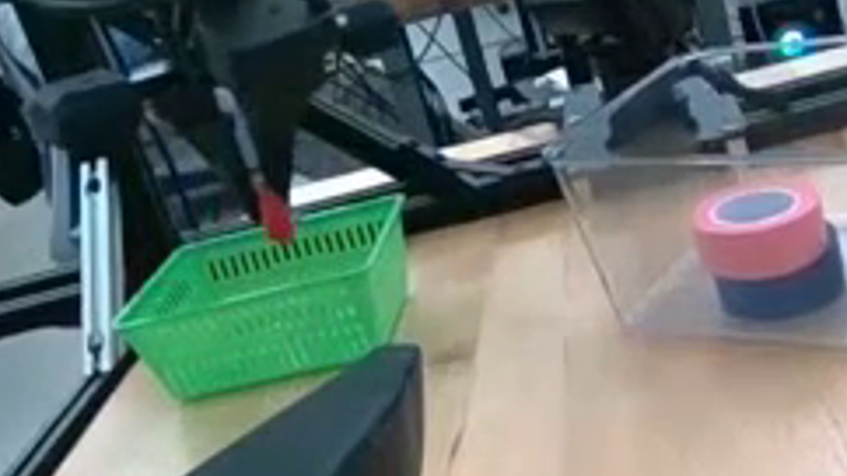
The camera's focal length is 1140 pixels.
Which is the smaller physical object here, the pink tape roll near [761, 225] or the green basket near [257, 313]? Answer: the pink tape roll
Does the pink tape roll near [761, 225] need moving right or left to be centred horizontally in the frame? Answer: left
Can you tell me if the green basket near [257, 313] is right or left of the pink tape roll near [761, 225] in this shot? Answer: left
I need the blue tape roll near [792, 295] at the green basket near [257, 313]. Do I move it left or right in the picture? Answer: left
To get the pink tape roll near [761, 225] to the green basket near [257, 313], which way does it have to go in the frame: down or up? Answer: down
